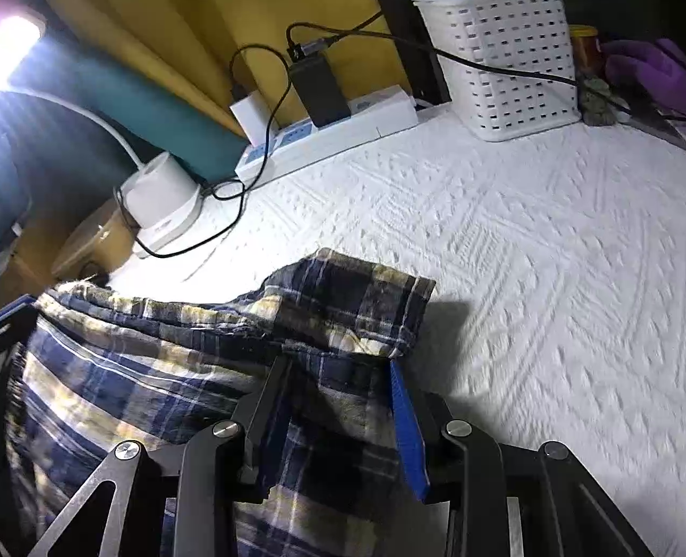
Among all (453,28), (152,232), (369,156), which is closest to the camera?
(453,28)

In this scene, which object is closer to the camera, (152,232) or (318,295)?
(318,295)

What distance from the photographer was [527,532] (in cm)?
4.8

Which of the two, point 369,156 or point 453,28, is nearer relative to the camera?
point 453,28

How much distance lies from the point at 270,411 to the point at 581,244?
162 mm

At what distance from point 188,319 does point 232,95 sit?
0.288 m

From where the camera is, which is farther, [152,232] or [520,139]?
[152,232]

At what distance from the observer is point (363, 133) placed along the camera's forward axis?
0.936 feet

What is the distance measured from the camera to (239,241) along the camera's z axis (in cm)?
27.0

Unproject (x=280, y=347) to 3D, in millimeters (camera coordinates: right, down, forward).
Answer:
(-23, 26, 120)

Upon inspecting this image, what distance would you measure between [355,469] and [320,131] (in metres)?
0.279

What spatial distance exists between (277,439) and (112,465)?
4.3 cm

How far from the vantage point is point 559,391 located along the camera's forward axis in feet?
0.342

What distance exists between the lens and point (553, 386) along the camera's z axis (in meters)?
0.107

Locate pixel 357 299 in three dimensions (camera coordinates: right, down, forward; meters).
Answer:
(0.006, 0.008, 0.132)

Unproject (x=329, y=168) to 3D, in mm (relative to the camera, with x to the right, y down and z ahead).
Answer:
(-12, -100, 287)

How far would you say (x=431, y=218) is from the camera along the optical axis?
0.637ft

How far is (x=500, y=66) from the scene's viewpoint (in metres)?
0.171

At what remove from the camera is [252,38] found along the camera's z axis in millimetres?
254

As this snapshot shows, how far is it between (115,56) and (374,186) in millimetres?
273

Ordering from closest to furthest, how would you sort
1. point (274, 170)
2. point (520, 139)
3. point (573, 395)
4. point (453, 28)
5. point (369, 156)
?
1. point (573, 395)
2. point (453, 28)
3. point (520, 139)
4. point (369, 156)
5. point (274, 170)

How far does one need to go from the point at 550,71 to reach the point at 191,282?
0.332m

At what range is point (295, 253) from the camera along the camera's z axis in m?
0.225
